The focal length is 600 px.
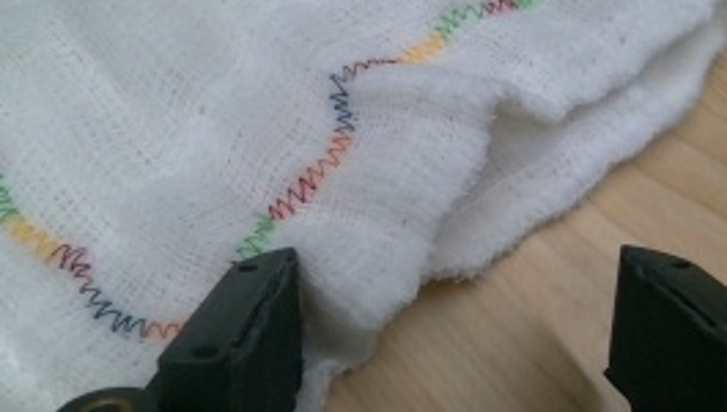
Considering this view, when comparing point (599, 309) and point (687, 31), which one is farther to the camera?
point (687, 31)

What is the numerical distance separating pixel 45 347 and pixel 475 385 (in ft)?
0.23

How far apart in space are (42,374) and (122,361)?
0.036 ft

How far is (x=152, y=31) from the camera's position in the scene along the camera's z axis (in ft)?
0.38

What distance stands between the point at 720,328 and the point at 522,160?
6.5cm

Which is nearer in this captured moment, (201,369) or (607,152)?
(201,369)

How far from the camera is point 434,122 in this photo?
11.5 cm

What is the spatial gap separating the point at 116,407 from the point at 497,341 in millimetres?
71

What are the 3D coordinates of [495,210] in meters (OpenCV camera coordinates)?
(0.027, 0.001, 0.122)

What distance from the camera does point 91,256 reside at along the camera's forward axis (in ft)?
0.31

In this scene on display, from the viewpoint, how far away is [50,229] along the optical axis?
0.10 metres

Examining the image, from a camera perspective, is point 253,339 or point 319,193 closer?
point 253,339

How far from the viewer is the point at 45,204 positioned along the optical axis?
9.8 cm

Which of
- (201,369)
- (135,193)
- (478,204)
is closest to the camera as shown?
(201,369)

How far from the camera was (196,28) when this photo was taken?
124 mm

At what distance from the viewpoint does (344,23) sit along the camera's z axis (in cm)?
13.1

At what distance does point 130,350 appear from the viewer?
87mm

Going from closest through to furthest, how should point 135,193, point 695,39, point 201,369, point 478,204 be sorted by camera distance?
1. point 201,369
2. point 135,193
3. point 478,204
4. point 695,39

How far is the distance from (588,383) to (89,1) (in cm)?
12.0

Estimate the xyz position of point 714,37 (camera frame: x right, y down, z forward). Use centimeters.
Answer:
(8.8, -4.2, 14.5)

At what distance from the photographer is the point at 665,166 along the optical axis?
13.1cm

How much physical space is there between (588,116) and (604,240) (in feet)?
0.09

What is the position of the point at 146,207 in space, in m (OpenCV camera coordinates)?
(-0.034, 0.000, 0.097)
